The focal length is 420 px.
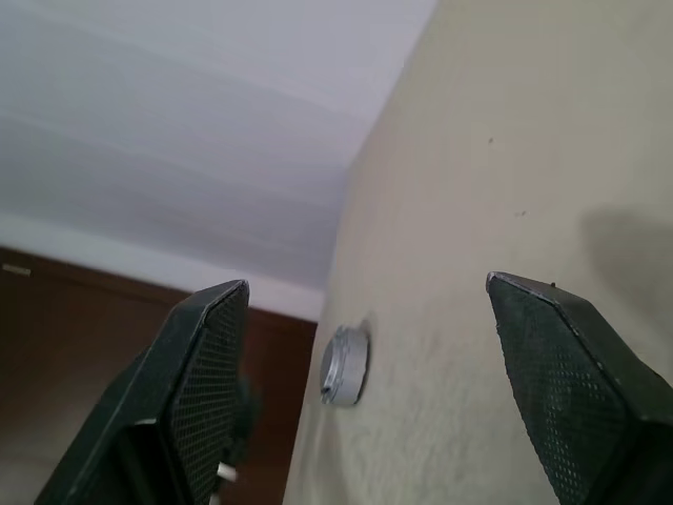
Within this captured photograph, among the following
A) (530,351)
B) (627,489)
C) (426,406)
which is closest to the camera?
(627,489)

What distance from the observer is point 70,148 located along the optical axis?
953 millimetres

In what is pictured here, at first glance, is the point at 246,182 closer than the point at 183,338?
No

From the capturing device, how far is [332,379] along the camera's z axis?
0.416 m

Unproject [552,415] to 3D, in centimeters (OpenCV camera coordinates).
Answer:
(4.0, 2.9, 7.4)

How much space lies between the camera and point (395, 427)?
0.306 metres

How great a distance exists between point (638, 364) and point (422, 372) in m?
0.231

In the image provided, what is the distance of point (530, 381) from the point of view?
0.082m

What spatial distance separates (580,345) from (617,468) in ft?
0.059

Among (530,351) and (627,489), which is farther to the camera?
(530,351)

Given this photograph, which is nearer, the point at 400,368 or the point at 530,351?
the point at 530,351

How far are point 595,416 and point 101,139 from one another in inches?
42.08

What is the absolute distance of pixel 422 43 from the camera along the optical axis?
1.665 feet

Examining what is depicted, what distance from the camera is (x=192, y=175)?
3.205ft

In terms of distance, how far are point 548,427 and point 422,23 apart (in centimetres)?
64.8

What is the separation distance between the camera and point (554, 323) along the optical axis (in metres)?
0.074

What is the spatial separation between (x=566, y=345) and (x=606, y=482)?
2.1 cm

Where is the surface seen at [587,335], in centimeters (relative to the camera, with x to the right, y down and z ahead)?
(4.2, 1.4, 6.8)

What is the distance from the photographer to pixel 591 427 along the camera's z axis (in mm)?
64

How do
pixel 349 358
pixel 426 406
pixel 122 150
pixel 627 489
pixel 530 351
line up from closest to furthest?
pixel 627 489 → pixel 530 351 → pixel 426 406 → pixel 349 358 → pixel 122 150

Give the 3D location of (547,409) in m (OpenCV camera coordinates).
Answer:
(0.040, 0.029, 0.076)

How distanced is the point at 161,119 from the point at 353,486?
81.1 cm

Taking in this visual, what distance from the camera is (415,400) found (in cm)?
28.5
